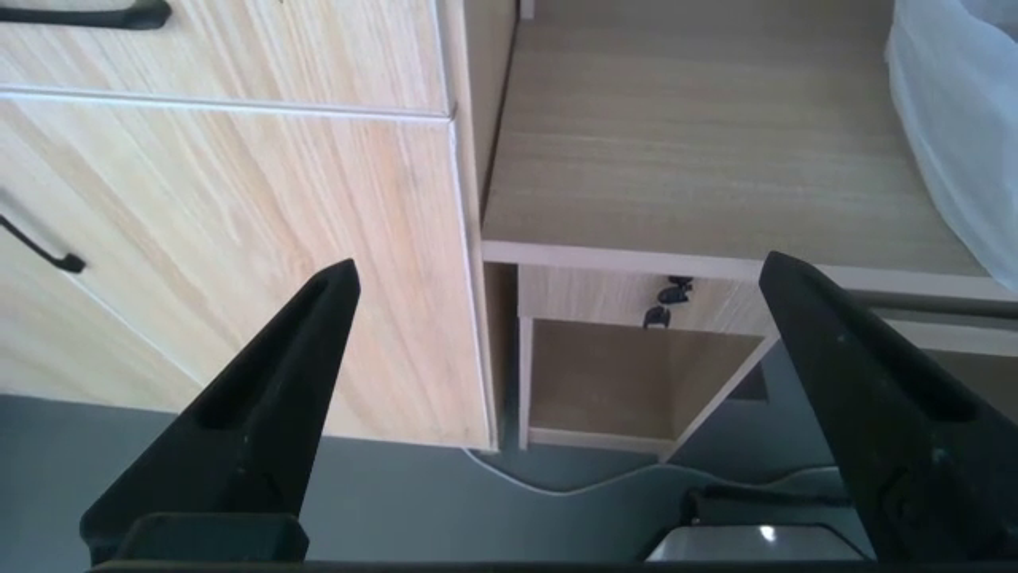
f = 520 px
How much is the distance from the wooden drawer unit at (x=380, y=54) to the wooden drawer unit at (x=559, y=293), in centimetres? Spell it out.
twenty-seven centimetres
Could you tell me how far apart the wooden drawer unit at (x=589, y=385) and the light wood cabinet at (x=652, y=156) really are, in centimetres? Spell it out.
fifty-eight centimetres
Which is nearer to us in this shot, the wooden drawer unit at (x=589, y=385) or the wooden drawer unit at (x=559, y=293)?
the wooden drawer unit at (x=559, y=293)
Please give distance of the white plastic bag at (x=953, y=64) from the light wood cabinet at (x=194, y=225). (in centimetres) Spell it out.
sixty-five centimetres
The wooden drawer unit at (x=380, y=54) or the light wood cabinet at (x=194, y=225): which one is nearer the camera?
the wooden drawer unit
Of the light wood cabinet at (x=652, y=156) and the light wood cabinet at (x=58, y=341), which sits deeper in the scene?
the light wood cabinet at (x=58, y=341)
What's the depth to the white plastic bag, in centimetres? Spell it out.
forty-one centimetres
